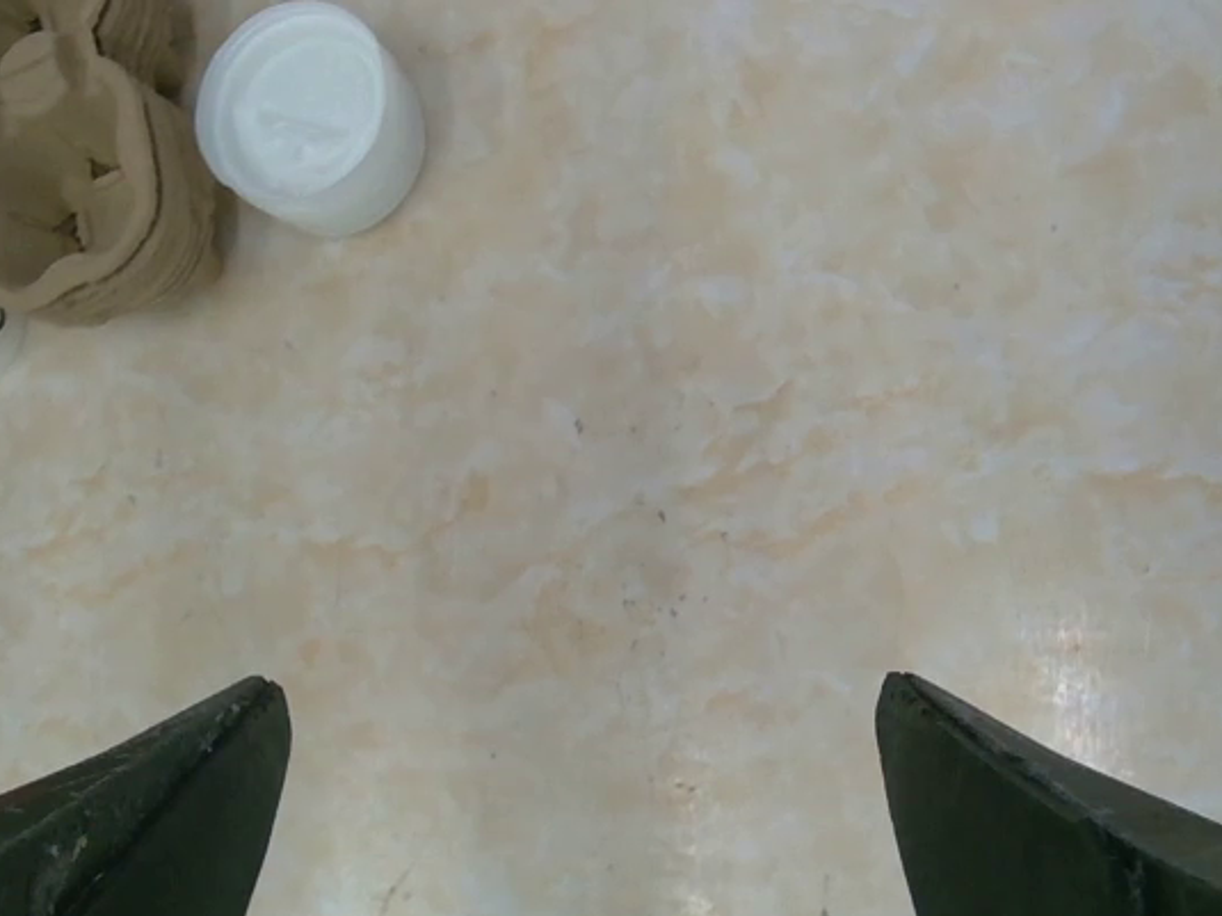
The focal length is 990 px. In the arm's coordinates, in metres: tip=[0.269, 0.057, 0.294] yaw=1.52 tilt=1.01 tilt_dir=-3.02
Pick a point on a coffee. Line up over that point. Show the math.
Coffee: pixel (309, 115)
Going straight down, the gripper lands at: (766, 678)
Gap right in the picture ≈ -0.194 m
Gap up in the picture ≈ 0.248 m
Picture right, in the arm's axes = (cos(yaw), sin(yaw)) = (cos(1.52), sin(1.52)) = (0.051, 0.999)
Picture up, in the arm's axes = (-sin(yaw), cos(yaw)) = (-0.999, 0.051)
Move = gap right × picture right + gap up × picture up = -0.194 × (0.051, 0.999) + 0.248 × (-0.999, 0.051) = (-0.258, -0.181) m
New position = tip + move = (0.269, 0.057) + (-0.258, -0.181) = (0.011, -0.124) m
Distance to move = √((-0.258)² + (-0.181)²) = 0.315 m
Already lined up (within 0.02 m)? 0.315 ≥ 0.02, so no
